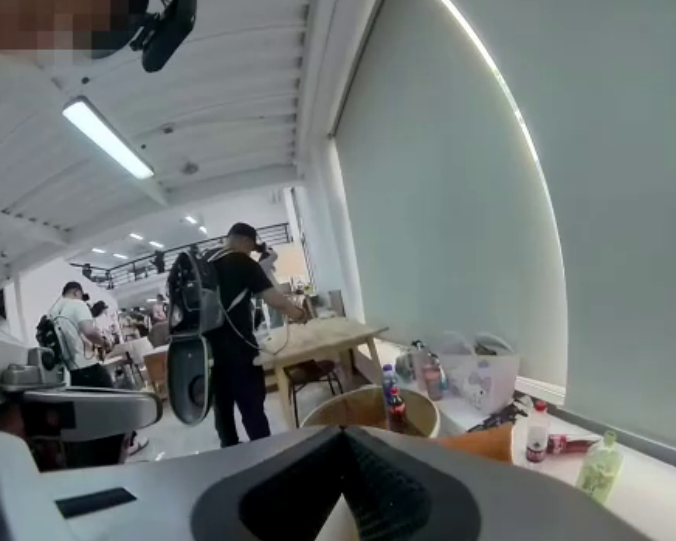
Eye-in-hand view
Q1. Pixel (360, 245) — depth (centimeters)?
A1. 200.7 cm

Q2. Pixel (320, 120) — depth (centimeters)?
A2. 210.4 cm

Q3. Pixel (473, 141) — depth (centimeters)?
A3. 75.3 cm

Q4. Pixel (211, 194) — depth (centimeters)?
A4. 299.8 cm

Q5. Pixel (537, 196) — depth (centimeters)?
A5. 56.2 cm

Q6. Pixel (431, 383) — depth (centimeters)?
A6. 99.7 cm

